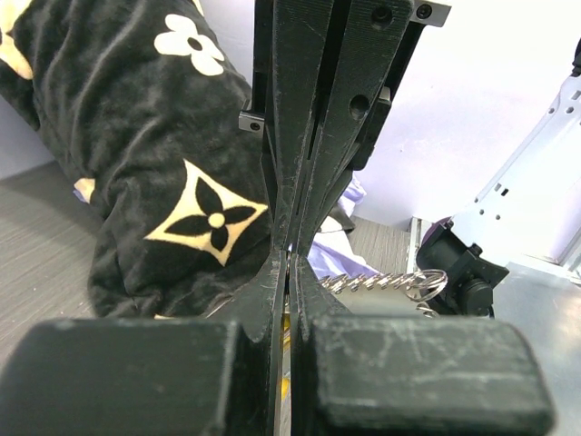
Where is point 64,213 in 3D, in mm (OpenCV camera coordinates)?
(-365, -9, 570)

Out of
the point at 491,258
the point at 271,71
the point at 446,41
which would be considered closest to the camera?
the point at 271,71

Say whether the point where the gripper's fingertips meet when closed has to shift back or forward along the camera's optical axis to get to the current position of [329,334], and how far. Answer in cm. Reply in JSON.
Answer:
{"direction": "back", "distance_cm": 11.5}

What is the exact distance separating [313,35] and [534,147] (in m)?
0.31

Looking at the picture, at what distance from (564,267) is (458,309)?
1.369ft

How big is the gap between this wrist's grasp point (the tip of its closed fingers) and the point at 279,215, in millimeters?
19

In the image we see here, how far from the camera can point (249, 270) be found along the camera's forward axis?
509 mm

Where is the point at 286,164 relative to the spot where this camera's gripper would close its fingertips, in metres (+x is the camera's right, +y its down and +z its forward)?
(0.000, -0.040, 0.002)

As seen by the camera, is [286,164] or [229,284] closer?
[286,164]

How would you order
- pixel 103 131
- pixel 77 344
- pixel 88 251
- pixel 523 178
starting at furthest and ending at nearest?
1. pixel 88 251
2. pixel 103 131
3. pixel 523 178
4. pixel 77 344

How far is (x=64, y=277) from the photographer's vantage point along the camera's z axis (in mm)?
458

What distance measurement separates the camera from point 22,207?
565 mm

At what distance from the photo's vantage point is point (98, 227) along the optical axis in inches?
21.84

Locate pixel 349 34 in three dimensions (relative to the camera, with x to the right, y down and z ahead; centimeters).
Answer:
(2.2, -6.9, 13.3)

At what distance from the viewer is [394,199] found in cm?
74.7

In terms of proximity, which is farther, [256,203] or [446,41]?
[446,41]

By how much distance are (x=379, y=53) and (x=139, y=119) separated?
38.5cm

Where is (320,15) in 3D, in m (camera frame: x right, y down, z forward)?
(0.011, -0.075, 0.130)

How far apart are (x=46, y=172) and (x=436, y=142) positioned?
0.74 meters

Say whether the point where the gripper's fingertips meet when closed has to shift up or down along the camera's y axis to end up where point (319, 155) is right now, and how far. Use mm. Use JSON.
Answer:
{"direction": "up", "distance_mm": 44}

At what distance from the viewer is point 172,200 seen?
0.43 meters

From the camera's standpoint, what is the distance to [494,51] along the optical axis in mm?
575

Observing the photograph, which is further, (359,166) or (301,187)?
(359,166)

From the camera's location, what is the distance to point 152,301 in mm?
424

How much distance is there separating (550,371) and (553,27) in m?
0.50

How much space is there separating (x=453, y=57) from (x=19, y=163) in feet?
2.63

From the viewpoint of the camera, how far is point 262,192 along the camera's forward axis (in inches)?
19.35
